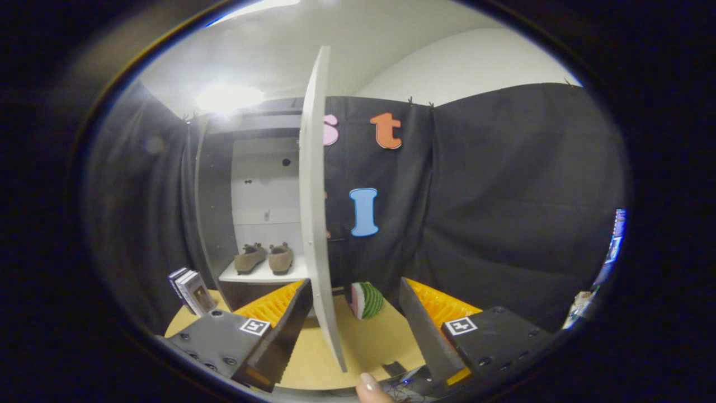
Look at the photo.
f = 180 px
By my estimate, the tan bench near (369, 341) is 522 mm from the camera.
In the depth comparison of the shoe cabinet near (263, 185) and the spot at (373, 276), the closer one is the shoe cabinet near (263, 185).
In this image, the depth of the striped watermelon-slice toy near (367, 300) is roughly 685 mm.
